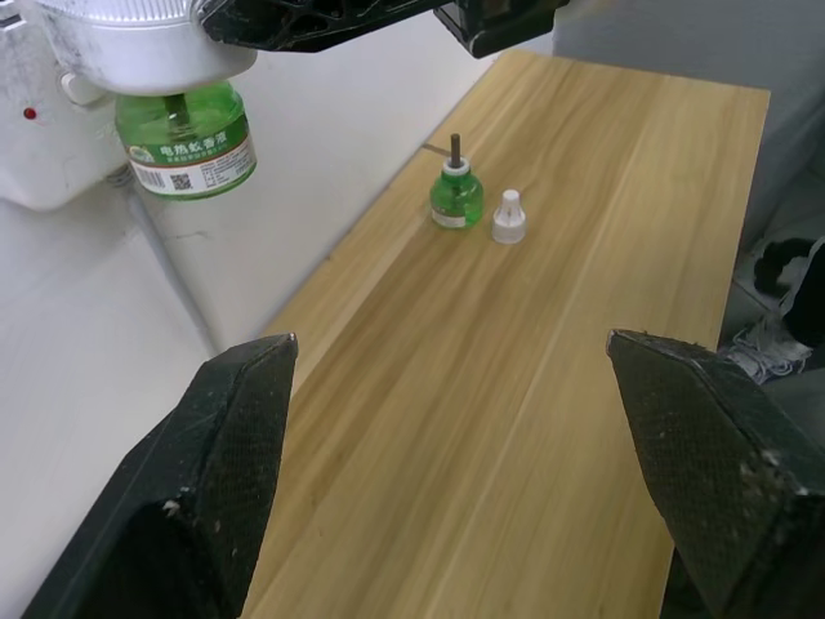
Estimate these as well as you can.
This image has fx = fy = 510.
If the small white cap at <509, 217> stays put, does the green liquid bottle at <186, 138> need a nudge closer to the camera or farther from the camera to meet it? farther
To bring the small white cap at <509, 217> to the green liquid bottle at <186, 138>, should the robot move it toward the left or the right side of the image? left
With the gripper camera view in mind, would the small white cap at <509, 217> be narrower than 5 cm? yes
